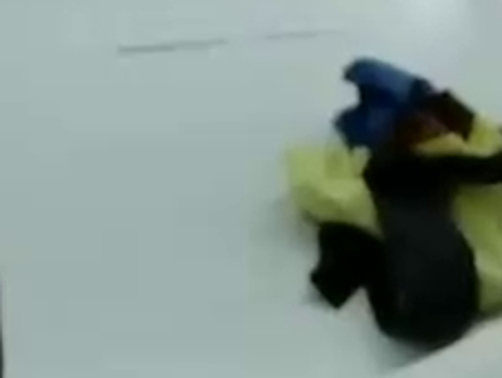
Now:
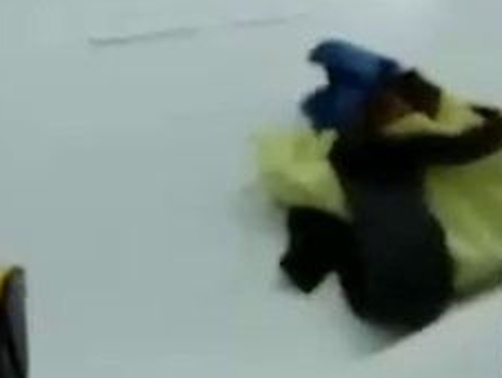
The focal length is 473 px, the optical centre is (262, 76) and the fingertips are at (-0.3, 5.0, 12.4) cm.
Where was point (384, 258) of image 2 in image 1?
[410, 273]
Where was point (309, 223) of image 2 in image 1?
[341, 239]
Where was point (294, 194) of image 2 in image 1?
[325, 210]
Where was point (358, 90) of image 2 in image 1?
[390, 108]
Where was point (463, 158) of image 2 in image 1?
[492, 179]
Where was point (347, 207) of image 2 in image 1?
[378, 224]
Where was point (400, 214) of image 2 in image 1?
[429, 231]
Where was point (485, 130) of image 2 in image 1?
out of view
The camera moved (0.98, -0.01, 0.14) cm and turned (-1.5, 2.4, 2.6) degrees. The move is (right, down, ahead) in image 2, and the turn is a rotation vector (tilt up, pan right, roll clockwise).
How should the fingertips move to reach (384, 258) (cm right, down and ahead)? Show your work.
Same point in image 1: (410, 273)
Lens distortion: too large to triangulate
Depth by eye ≈ 20.5 cm
Right of the camera ≈ 5.7 cm
Down from the camera ≈ 8.5 cm
From the fingertips = (right, down, depth) - fingertips = (5.7, 8.5, 20.5) - (-0.3, 5.0, 12.4) = (6.0, 3.5, 8.1) cm
Between the fingers? no
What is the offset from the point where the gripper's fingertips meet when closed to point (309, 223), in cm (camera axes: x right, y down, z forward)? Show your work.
Same point in image 1: (341, 239)
Lens distortion: too large to triangulate
Depth by eye ≈ 25.4 cm
Right of the camera ≈ 2.6 cm
Down from the camera ≈ 8.2 cm
From the fingertips = (right, down, depth) - fingertips = (2.6, 8.2, 25.4) - (-0.3, 5.0, 12.4) = (2.9, 3.2, 13.0) cm
Between the fingers? no
